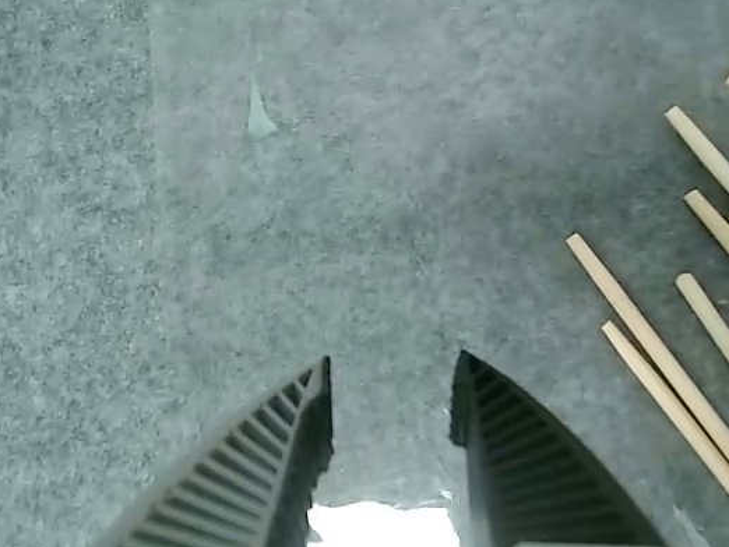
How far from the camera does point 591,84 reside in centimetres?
21.2

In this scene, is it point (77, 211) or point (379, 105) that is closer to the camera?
point (379, 105)

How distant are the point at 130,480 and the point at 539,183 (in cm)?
19.0

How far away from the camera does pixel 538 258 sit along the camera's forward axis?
0.214m

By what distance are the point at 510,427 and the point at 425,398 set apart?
0.383ft

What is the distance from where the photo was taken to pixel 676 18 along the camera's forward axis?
20.6 centimetres

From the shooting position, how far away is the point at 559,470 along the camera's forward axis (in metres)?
0.095

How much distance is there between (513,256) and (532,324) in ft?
0.080

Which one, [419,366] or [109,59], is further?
[109,59]

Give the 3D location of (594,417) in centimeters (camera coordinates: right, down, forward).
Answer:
(7.7, 4.8, 20.9)

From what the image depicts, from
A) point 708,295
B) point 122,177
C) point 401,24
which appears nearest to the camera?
point 708,295

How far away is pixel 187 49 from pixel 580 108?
149 millimetres

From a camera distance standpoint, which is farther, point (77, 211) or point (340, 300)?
point (77, 211)

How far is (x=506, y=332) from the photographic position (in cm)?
21.6

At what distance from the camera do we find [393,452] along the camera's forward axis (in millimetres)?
224

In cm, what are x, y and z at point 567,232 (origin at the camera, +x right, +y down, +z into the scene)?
(6.9, -1.4, 21.2)

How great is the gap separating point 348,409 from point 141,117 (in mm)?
140

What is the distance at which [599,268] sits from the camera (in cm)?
20.8

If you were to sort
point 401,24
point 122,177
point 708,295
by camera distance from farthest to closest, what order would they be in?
point 122,177, point 401,24, point 708,295

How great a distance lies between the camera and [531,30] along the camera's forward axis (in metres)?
0.217

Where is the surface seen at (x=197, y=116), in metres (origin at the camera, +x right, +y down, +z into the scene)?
(-0.064, -0.061, 0.246)

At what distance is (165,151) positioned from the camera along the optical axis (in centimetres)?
24.9

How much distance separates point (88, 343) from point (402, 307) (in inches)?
5.00
